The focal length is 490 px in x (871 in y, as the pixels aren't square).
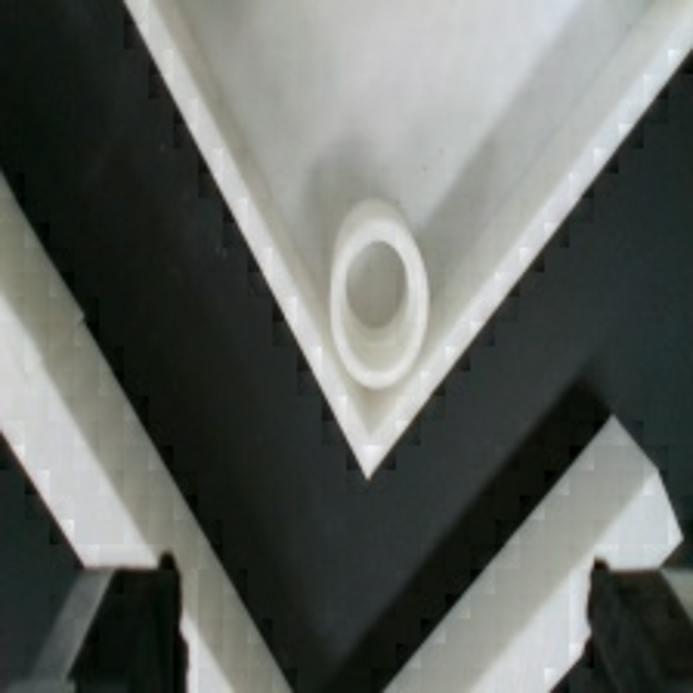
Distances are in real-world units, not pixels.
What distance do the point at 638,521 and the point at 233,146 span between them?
0.527 feet

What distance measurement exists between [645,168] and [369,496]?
128 millimetres

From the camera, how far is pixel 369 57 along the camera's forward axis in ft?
0.57

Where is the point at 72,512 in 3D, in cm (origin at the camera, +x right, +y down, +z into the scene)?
(-9.6, 3.3, 17.0)

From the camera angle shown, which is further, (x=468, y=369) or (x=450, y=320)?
(x=468, y=369)

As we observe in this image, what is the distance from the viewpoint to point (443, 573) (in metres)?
0.21

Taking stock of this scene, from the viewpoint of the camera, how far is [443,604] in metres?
0.21

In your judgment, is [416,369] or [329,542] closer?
[416,369]

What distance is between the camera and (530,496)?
207 millimetres

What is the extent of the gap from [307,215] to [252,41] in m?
0.04

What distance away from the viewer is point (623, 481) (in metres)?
0.18

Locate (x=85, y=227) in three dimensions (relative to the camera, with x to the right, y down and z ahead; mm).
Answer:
(-98, -23, 180)

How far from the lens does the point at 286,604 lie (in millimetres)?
211

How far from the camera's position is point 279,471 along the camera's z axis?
0.20 meters

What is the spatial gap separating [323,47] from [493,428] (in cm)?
10.8

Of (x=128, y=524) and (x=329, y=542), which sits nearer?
(x=128, y=524)

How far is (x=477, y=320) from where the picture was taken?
16.2 centimetres

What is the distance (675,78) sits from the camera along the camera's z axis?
0.18 meters

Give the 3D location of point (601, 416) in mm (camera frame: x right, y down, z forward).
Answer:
(103, 17, 202)

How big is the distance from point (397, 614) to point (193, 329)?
0.11 meters

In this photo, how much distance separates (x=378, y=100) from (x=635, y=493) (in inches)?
4.81
